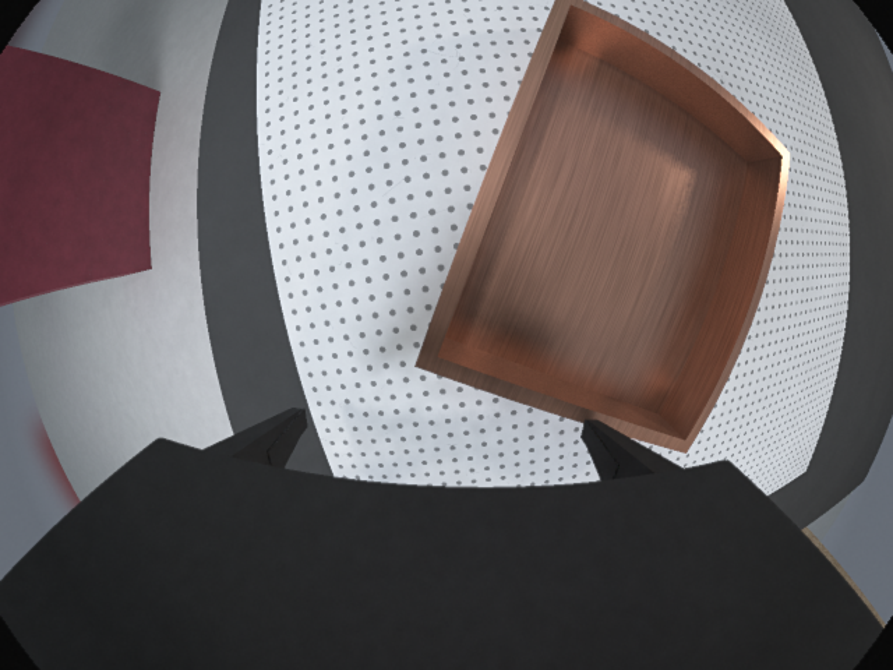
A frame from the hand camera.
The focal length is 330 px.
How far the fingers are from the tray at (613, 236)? Around 0.108 m.
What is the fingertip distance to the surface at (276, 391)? Around 0.098 m.
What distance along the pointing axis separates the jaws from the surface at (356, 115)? Around 0.034 m.
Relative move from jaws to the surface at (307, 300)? Left by 0.065 m; up by 0.043 m; forward by 0.036 m.
